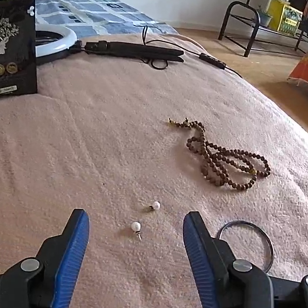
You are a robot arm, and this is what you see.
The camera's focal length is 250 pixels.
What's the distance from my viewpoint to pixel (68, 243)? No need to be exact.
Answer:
About 9 cm.
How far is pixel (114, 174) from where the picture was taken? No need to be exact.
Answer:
About 27 cm.
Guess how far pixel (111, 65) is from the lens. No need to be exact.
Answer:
About 47 cm.
